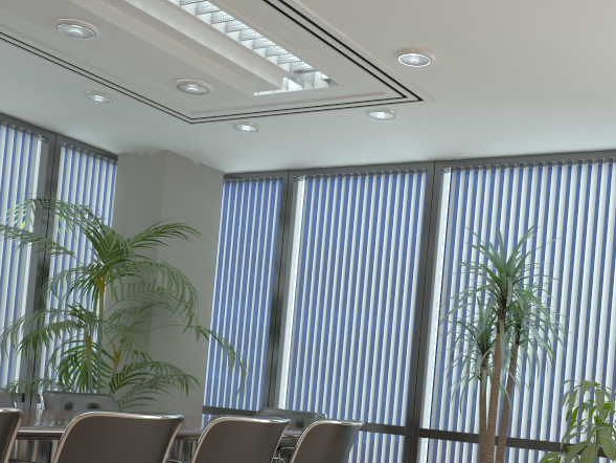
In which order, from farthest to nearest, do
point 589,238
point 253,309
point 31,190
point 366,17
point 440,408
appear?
1. point 253,309
2. point 31,190
3. point 440,408
4. point 589,238
5. point 366,17

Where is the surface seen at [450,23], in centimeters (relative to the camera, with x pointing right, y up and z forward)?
(77, 110, 515)

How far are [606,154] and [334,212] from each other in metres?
2.54

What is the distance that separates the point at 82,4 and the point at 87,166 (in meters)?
3.94

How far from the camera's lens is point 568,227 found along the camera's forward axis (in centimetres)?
728

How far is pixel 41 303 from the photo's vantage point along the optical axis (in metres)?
8.11

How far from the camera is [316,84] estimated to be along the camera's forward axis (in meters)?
6.42

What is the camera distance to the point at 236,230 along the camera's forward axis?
30.2ft

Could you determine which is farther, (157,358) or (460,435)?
(157,358)

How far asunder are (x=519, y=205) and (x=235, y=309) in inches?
118

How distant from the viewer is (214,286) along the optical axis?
920 cm

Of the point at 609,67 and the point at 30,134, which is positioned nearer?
the point at 609,67

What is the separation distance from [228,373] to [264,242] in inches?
51.7

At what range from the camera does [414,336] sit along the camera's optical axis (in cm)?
771

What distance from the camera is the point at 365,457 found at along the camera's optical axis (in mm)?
7892

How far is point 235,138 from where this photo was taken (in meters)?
7.93

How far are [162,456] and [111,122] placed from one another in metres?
4.26

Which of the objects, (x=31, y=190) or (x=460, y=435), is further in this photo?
(x=31, y=190)

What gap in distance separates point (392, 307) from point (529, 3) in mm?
3739

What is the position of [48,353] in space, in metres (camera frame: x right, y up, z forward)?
(-2.29, -1.08, 8.26)

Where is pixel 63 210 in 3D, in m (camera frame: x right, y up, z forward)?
(-2.17, 0.17, 8.50)

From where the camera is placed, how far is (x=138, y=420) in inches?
152

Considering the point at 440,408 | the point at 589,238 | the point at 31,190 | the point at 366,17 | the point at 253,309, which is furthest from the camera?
the point at 253,309
